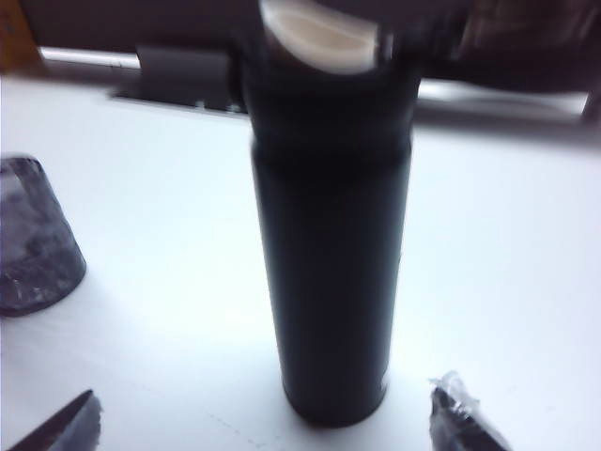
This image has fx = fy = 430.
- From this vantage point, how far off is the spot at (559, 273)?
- Estimated at 331 millimetres.
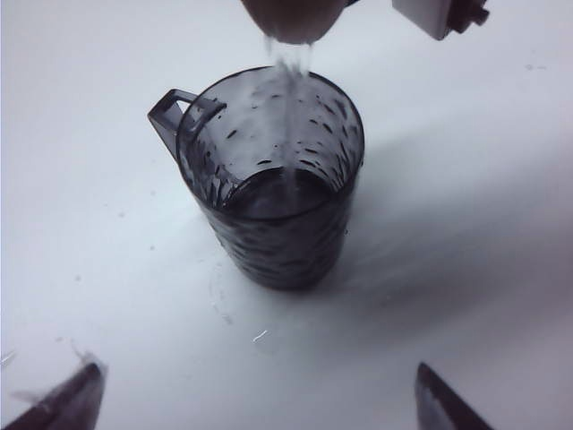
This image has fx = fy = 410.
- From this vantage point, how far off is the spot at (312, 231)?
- Estimated at 163 millimetres.
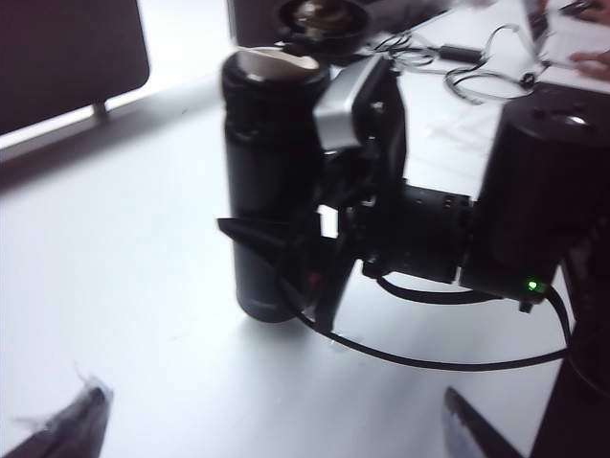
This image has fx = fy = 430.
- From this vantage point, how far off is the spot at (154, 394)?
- Estimated at 329 millimetres.
